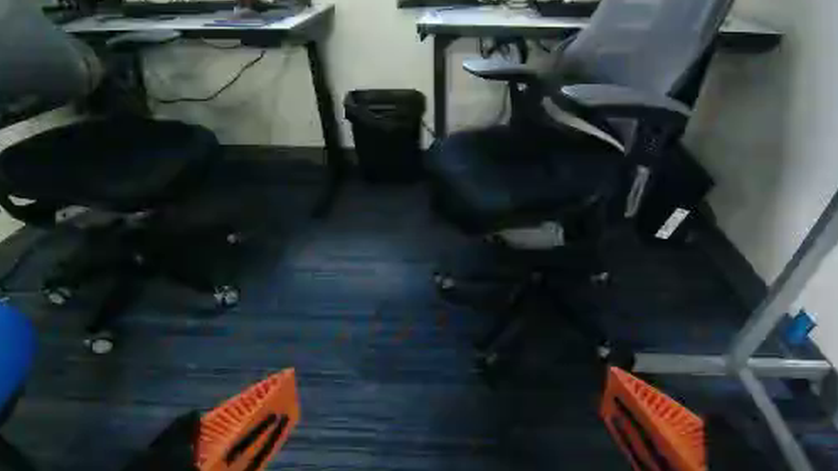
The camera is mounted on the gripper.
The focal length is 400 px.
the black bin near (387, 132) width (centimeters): 32.3
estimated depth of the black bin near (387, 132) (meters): 1.890
